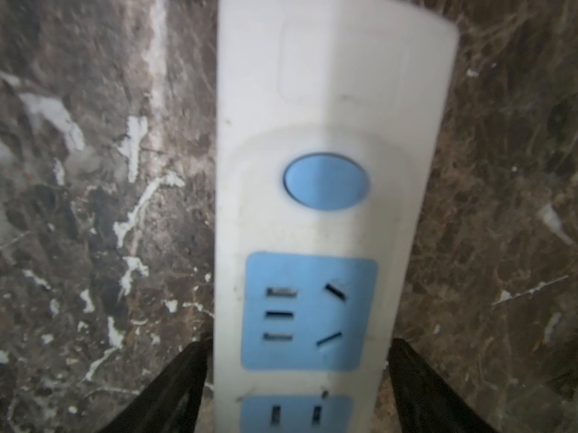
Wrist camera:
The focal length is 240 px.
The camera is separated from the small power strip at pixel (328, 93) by 5.1cm.
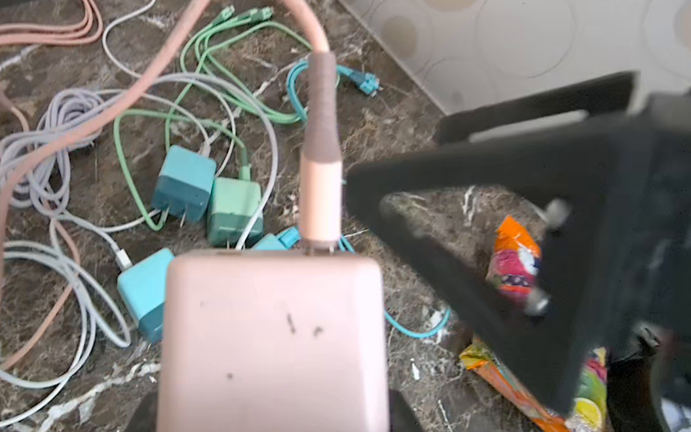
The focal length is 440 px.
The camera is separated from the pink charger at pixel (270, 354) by 7.5cm.
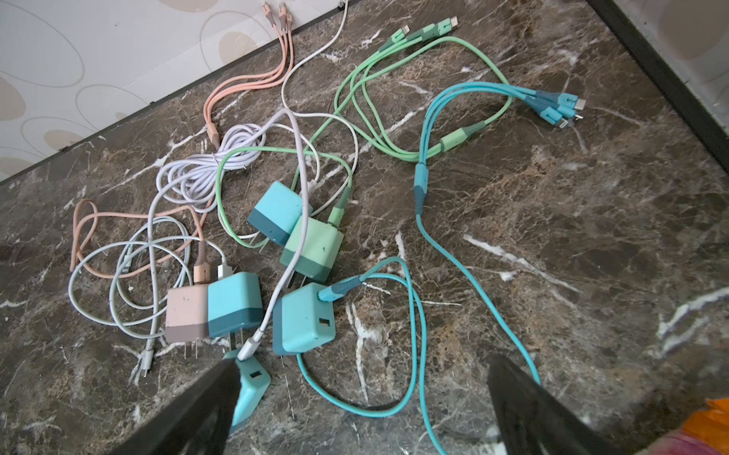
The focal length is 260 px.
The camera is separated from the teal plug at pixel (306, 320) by 18.7cm.
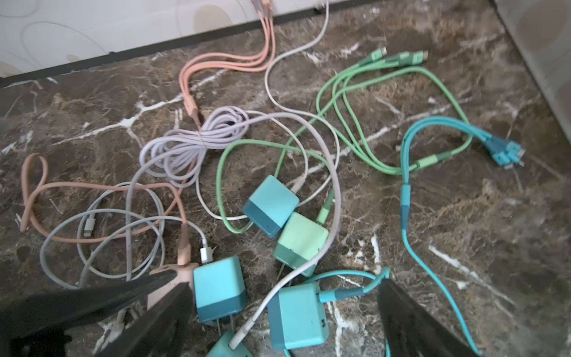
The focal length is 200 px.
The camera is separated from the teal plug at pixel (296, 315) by 16.6cm.
